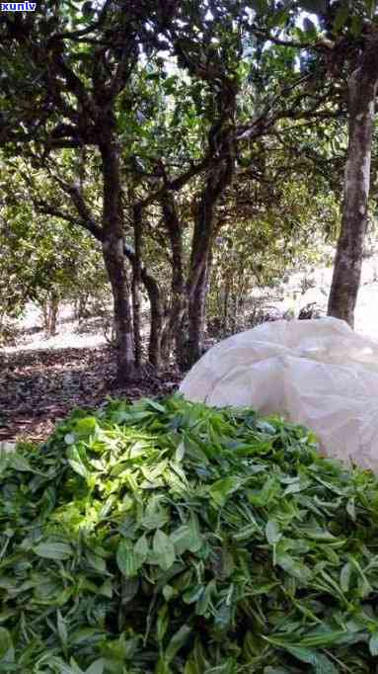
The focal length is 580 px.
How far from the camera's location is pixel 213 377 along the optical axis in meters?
2.28

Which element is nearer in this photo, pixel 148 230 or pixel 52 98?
pixel 52 98

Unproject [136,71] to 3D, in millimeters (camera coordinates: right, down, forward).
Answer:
(-370, -1872, 4129)

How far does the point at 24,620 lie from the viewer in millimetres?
1094

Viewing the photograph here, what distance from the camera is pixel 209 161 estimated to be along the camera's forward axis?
4.62 metres

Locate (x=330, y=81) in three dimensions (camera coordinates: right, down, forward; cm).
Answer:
(106, -191, 438)

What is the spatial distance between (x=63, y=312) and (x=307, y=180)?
1416 cm

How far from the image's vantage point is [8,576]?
1174 mm

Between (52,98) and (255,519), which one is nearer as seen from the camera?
(255,519)

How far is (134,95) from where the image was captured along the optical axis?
12.8ft

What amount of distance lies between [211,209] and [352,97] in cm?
217

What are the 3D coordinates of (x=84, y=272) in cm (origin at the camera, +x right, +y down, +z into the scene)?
(-167, -103, 932)

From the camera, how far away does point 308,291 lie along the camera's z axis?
44.3ft

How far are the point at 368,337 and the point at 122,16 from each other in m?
1.93

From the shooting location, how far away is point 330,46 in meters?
3.23

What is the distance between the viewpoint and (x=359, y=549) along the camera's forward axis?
4.23ft

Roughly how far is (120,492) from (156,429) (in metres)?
0.28

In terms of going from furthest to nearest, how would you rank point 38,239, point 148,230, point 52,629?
point 38,239 > point 148,230 > point 52,629

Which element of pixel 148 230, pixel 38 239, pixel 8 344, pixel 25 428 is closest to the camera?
pixel 25 428

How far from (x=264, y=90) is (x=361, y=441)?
10.3 ft

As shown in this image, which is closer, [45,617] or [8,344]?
[45,617]

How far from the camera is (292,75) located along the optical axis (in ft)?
13.5

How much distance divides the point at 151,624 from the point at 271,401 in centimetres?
112
